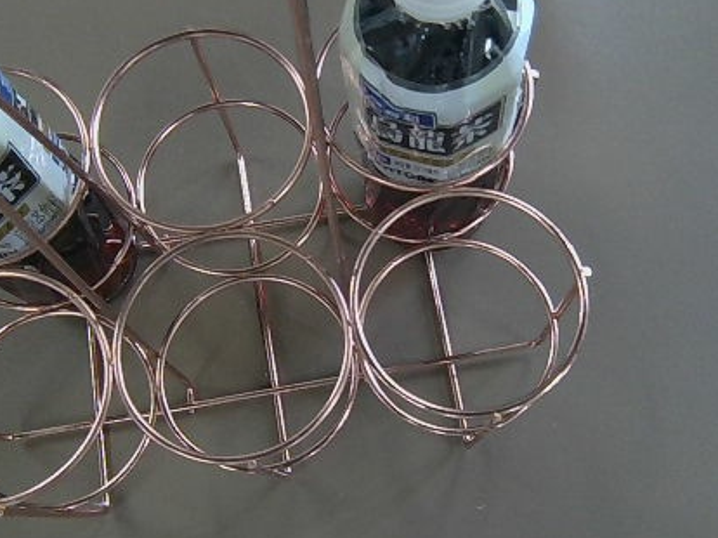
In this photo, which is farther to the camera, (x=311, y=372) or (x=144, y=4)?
(x=144, y=4)

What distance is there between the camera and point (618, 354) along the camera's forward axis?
400 mm

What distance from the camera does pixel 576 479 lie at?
381 mm

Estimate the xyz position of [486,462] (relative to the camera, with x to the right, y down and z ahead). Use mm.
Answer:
(62, 94, 385)

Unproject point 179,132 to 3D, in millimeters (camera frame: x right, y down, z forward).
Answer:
(-98, -74, 449)

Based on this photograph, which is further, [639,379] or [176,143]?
[176,143]

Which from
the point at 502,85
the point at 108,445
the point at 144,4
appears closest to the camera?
the point at 502,85

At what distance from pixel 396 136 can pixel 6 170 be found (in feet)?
0.430

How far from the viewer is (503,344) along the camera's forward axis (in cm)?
40.5

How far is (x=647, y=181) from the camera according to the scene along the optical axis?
428 mm

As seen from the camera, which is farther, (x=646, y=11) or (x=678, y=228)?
(x=646, y=11)

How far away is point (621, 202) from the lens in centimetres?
42.5

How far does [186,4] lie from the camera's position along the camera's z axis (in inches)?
18.64

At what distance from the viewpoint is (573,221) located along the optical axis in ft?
1.387

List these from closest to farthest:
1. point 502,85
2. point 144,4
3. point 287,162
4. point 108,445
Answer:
point 502,85
point 108,445
point 287,162
point 144,4

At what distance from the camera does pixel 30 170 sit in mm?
285

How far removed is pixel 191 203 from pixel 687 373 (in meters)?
0.270

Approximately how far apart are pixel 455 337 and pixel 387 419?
5.4 centimetres

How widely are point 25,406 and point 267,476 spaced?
12.7 cm

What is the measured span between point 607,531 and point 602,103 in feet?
0.743

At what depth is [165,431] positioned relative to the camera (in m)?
0.397

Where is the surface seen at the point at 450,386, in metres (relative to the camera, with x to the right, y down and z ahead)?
(0.045, 0.058, 0.399)

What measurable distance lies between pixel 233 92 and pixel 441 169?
7.62 inches
